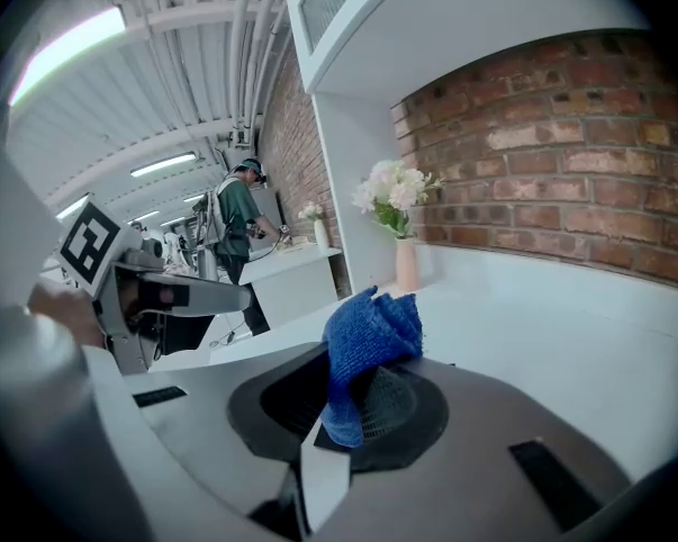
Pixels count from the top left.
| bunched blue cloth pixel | [369, 336] |
